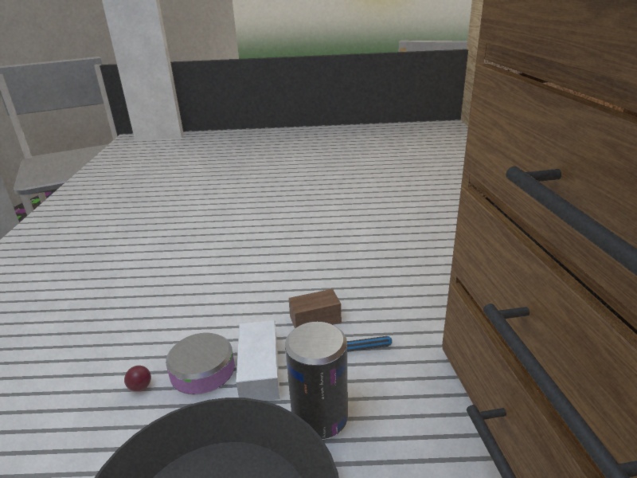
distance from camera to the box near [258, 361]?
Answer:
about 59.6cm
How far is the screwdriver near [369, 343] from where the picture was taken?
Answer:
about 65.4cm
Could you work out the distance between point [212, 202] and the screwdriver near [369, 343]?
Answer:
about 59.3cm
Is the gap between the camera and the ball near [137, 378] smaller than 79cm?
Answer:
yes
What is the distance between the can near [318, 376] and point [262, 428], measured point to point?
Answer:
about 10.3cm
What's the camera depth reading for the can near [318, 376]?
Answer:
about 48.5cm
Distance of point [215, 219] from the lens?
Answer:
about 102.6cm
If you stretched a string from the ball near [137, 378] straight to point [292, 350], how long would it be?
Answer:
about 23.2cm
